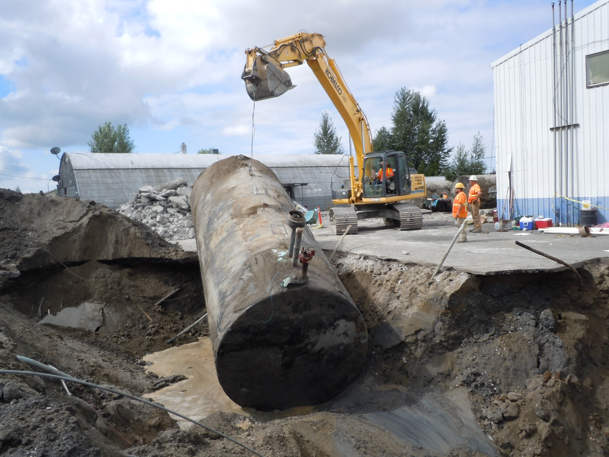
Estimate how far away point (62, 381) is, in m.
3.459
